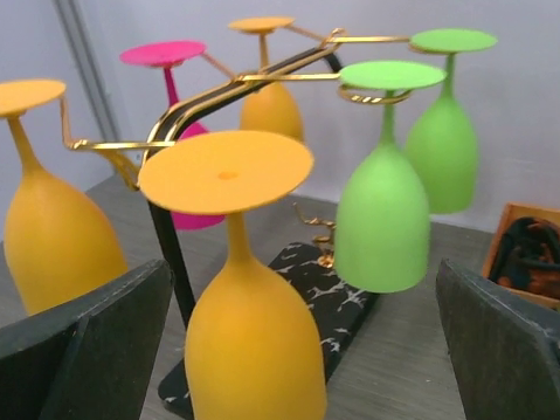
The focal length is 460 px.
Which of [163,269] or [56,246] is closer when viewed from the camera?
[163,269]

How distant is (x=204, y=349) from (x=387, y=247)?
16.9cm

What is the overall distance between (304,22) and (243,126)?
0.18 metres

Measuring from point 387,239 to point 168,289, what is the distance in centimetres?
22.9

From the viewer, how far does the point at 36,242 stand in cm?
34.4

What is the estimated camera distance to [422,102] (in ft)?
1.97

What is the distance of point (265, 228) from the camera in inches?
27.04

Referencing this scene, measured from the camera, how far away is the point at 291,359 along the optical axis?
0.24 metres

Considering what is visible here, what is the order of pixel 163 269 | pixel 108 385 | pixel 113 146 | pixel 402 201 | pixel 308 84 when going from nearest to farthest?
pixel 108 385 → pixel 163 269 → pixel 113 146 → pixel 402 201 → pixel 308 84

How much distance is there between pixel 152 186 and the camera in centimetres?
19.6

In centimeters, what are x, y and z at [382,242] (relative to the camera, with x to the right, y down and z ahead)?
(7.9, 2.5, 34.7)

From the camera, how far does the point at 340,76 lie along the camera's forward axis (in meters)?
0.33

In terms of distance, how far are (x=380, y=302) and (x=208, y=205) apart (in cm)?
38.9

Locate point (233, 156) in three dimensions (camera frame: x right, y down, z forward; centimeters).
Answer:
(-2.2, -2.5, 21.7)

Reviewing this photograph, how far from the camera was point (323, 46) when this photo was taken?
0.45 metres

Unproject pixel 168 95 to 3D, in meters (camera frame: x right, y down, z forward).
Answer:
(-0.105, -0.109, 0.445)

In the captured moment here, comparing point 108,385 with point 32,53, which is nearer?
point 108,385

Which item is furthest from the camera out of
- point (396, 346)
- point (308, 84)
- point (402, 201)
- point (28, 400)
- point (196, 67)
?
point (196, 67)

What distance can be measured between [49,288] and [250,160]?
0.769ft

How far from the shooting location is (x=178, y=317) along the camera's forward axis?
1.794 ft

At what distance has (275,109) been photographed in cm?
53.7

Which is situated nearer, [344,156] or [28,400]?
[28,400]

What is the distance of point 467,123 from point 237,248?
1.034ft
